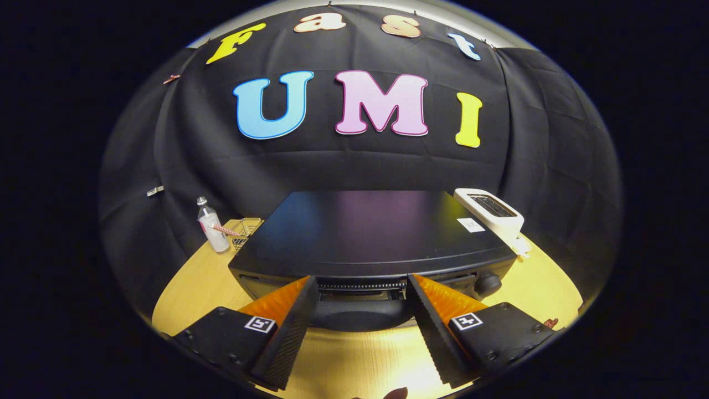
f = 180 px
Input: What's the distance from my viewpoint to point <229, 193>?
Options: 12 inches | 24 inches
Output: 24 inches
Input: I'd like the distance from the camera to point <340, 100>.
Options: 10 inches | 44 inches | 21 inches | 93 inches
Output: 21 inches
Input: Need the closer of point <477, 218> and point <240, 260> to the camera.
Options: point <240, 260> | point <477, 218>
Output: point <240, 260>
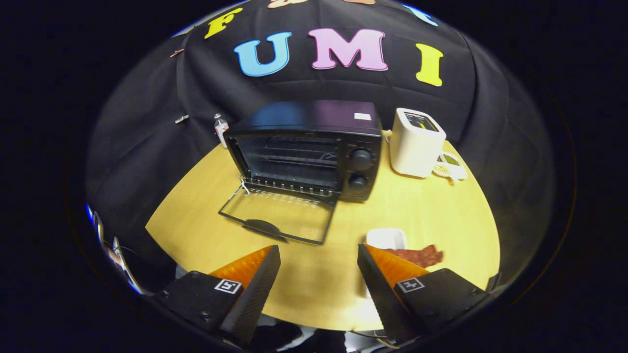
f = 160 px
Input: What's the distance from my viewpoint to point <354, 90>?
Options: 53 inches | 24 inches
Output: 24 inches
Input: I'd like the distance from the camera to point <287, 215>.
Options: 27 inches | 53 inches | 14 inches
Output: 14 inches
Input: Need the closer of point <325, 273> and point <352, 109> to the camera.
Options: point <352, 109> | point <325, 273>
Output: point <325, 273>
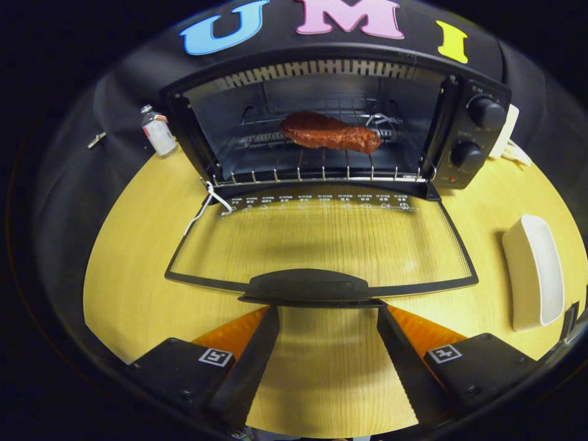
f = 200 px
Input: What's the distance from my viewpoint to point <407, 194>?
Options: 7 inches | 4 inches | 2 inches
Output: 7 inches
Input: I'd like the distance from the camera to point <424, 300>.
Options: 6 inches | 8 inches | 11 inches | 4 inches
Output: 6 inches
Input: Need the closer of point <402, 350> and point <264, 142> to the camera.
Options: point <402, 350> | point <264, 142>
Output: point <402, 350>
